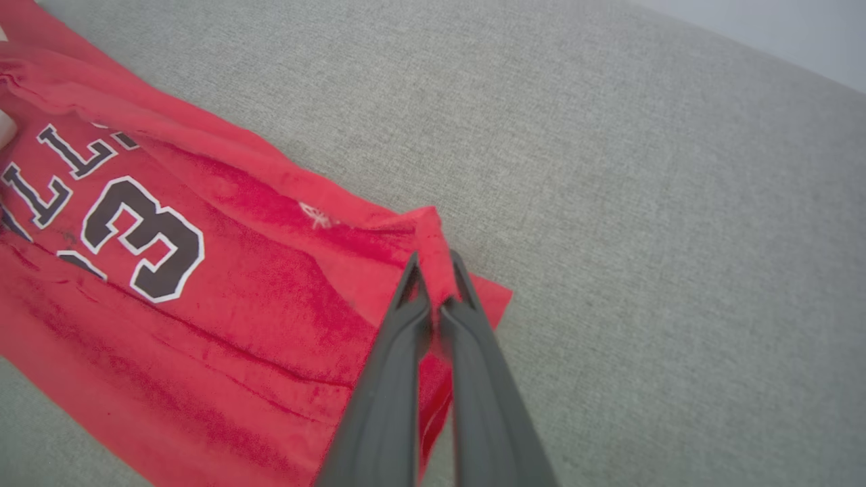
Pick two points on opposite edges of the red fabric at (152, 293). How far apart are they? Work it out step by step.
Physical span ~ 16.9 cm
Edges: (84, 427), (238, 127)
Apparent span = sqrt((238 - 84)**2 + (427 - 127)**2) = 337 px
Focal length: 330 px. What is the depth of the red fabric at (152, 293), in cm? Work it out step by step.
Depth = focal length * physical span / apparent span = 330 * 16.9 / 337 = 16.5 cm
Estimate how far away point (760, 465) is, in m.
0.142
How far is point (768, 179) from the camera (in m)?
0.193
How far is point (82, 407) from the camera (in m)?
0.146
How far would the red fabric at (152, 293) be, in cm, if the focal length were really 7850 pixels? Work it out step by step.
Depth = focal length * physical span / apparent span = 7850 * 16.9 / 337 = 393.7 cm
